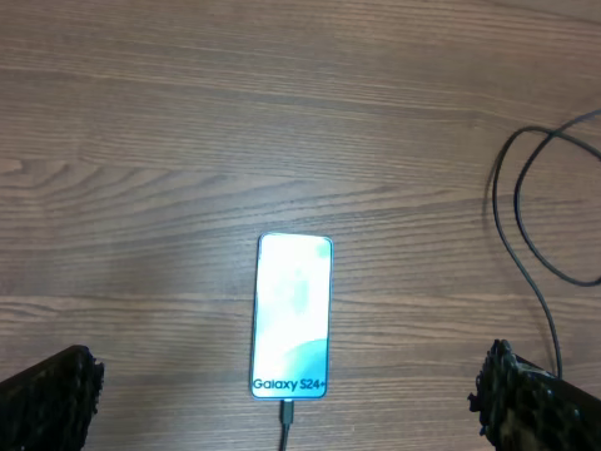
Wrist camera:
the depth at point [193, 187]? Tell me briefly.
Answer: Depth: 40.3 cm.
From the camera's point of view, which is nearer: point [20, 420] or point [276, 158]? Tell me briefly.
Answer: Point [20, 420], it seems.
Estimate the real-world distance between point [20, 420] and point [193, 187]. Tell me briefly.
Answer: Close to 34.5 cm.
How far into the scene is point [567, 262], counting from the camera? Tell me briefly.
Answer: Estimated at 50.1 cm.
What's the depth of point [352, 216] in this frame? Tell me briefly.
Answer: Approximately 44.0 cm.
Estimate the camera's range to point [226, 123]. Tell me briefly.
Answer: 42.1 cm or so.
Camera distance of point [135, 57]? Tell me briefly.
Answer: Point [135, 57] sits about 40.8 cm away.
